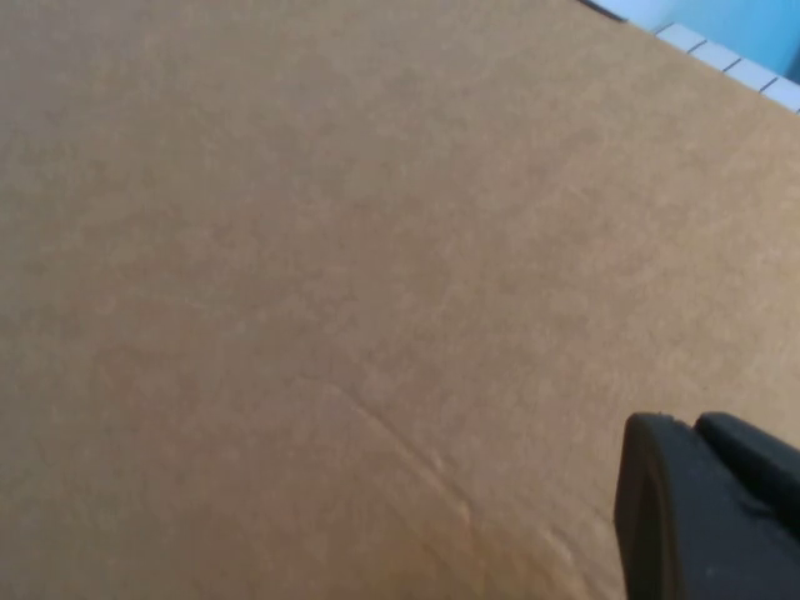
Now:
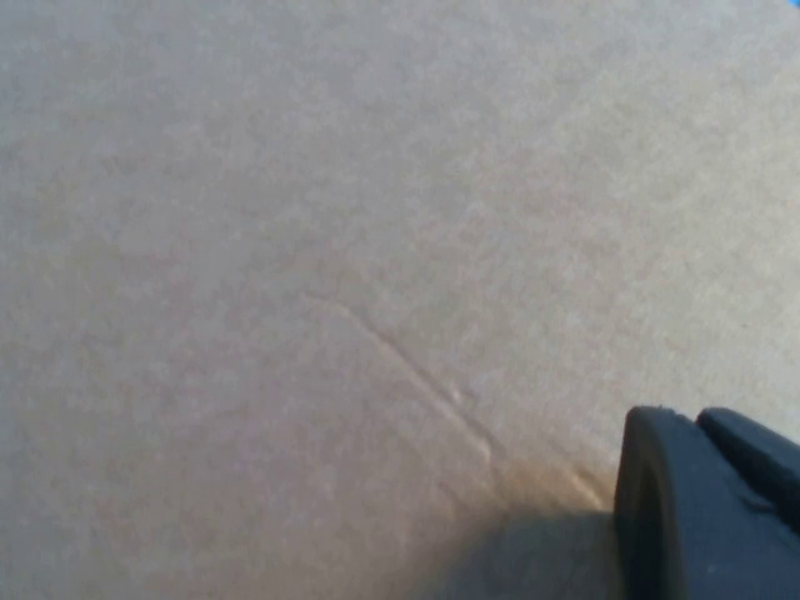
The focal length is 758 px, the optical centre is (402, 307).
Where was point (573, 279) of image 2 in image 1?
[544, 351]
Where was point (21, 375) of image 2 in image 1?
[51, 462]
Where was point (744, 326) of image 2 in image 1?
[705, 388]
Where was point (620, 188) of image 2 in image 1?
[588, 265]
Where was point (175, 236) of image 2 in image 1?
[186, 331]
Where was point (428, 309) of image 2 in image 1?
[412, 385]
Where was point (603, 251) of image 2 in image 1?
[572, 324]
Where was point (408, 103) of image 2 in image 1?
[393, 199]
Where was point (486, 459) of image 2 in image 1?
[466, 520]
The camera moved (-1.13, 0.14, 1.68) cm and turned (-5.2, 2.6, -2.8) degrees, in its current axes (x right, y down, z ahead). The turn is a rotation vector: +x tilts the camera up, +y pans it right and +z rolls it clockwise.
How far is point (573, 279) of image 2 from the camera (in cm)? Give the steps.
Same point in image 1: (544, 351)
Lens distortion: small
Without the rotation = (544, 351) rotated by (5.2, -2.6, 2.8) degrees = (508, 288)
Parallax in x = 508 − 573 = -65 px
Pixels from centre = 508 − 402 = 106 px
Depth = (focal length × move right − pixels from centre × move ahead) ÷ parallax = (758 × (-1.13) − 106 × 1.68) ÷ (-65) = (-856.54 − 178.08) ÷ (-65) = -1034.62 ÷ (-65) = 15.9 cm
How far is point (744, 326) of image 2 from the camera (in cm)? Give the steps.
Same point in image 1: (705, 388)
Lens distortion: small
Without the rotation = (705, 388) rotated by (5.2, -2.6, 2.8) degrees = (661, 332)
Parallax in x = 661 − 744 = -83 px
Pixels from centre = 661 − 402 = 259 px
Depth = (focal length × move right − pixels from centre × move ahead) ÷ parallax = (758 × (-1.13) − 259 × 1.68) ÷ (-83) = (-856.54 − 435.12) ÷ (-83) = -1291.66 ÷ (-83) = 15.6 cm
